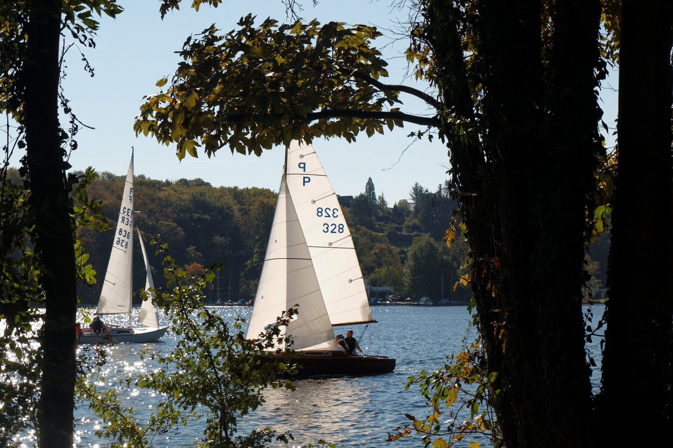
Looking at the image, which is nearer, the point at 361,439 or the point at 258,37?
the point at 258,37

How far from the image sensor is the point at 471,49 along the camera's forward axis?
28.4 ft

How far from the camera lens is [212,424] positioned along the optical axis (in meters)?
9.99

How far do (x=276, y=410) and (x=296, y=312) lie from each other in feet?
100

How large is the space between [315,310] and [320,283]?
3.28 meters

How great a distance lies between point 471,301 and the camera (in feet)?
29.1

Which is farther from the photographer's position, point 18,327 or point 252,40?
point 252,40

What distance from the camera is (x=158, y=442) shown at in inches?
1196

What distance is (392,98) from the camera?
9.71m

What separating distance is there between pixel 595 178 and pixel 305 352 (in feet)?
122

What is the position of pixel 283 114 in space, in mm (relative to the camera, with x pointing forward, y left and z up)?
(8766, 368, 767)

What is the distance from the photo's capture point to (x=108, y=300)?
2650 inches

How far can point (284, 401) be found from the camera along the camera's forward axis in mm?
43187

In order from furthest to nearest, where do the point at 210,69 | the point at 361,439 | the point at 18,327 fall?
the point at 361,439 → the point at 210,69 → the point at 18,327

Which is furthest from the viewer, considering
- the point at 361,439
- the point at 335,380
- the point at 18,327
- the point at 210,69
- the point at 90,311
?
the point at 335,380

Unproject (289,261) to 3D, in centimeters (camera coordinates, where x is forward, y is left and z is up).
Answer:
(4322, 163, -130)

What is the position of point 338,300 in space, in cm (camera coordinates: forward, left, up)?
(4662, -9, -286)

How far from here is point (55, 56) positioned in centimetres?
791

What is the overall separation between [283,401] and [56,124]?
36.1m

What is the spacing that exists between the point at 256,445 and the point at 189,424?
84.6ft

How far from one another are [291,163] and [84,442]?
1645cm

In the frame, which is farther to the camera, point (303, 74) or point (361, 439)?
point (361, 439)

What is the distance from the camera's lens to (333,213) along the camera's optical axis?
4550 cm
